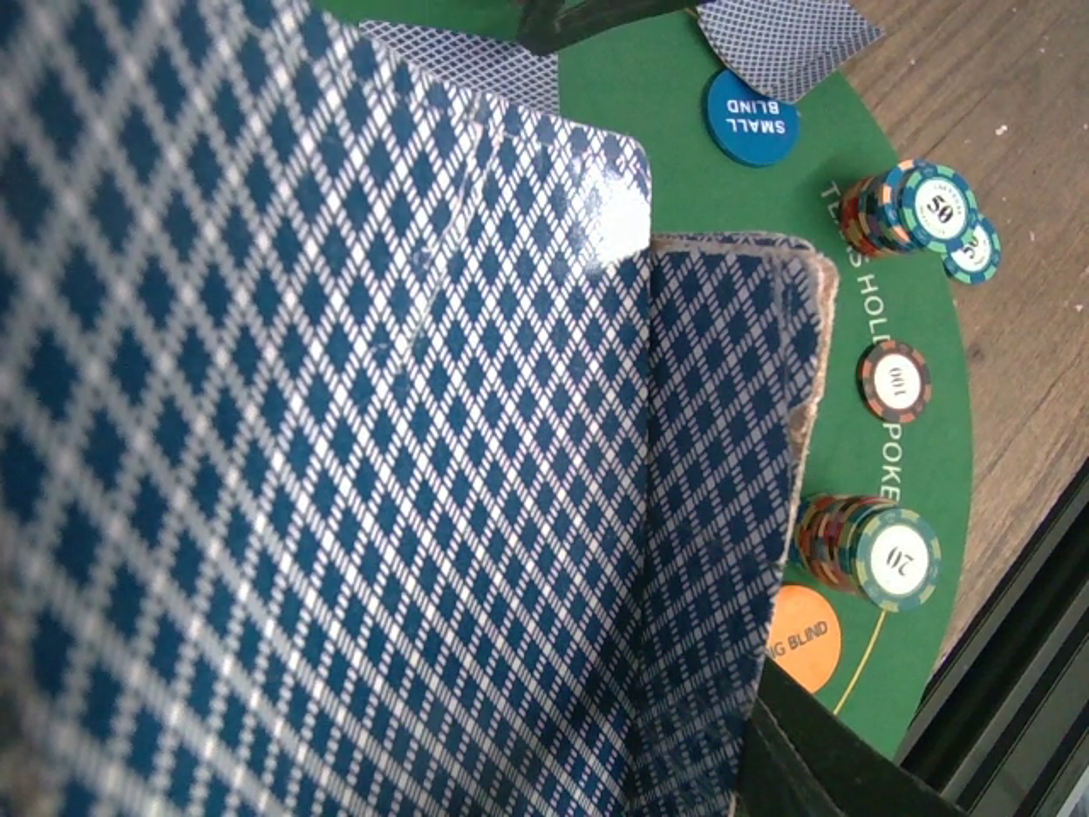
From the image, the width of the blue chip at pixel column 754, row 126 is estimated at 0.047 m.
